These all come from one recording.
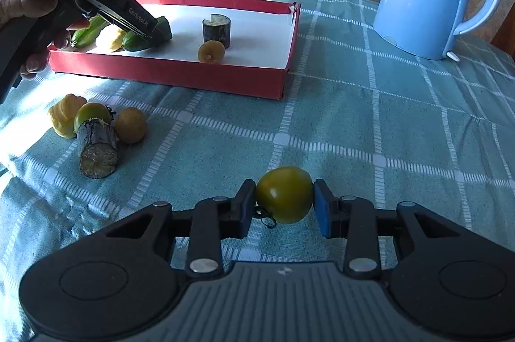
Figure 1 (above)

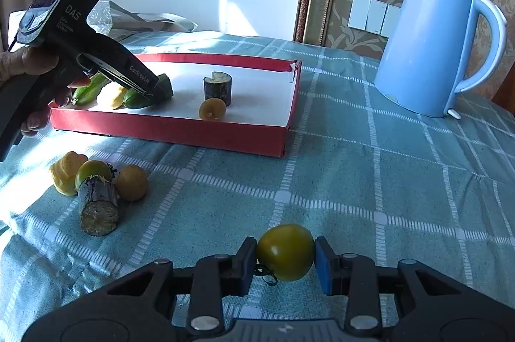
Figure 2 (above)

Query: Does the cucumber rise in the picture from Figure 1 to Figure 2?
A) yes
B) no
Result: B
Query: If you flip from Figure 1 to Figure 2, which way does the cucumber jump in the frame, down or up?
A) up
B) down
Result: B
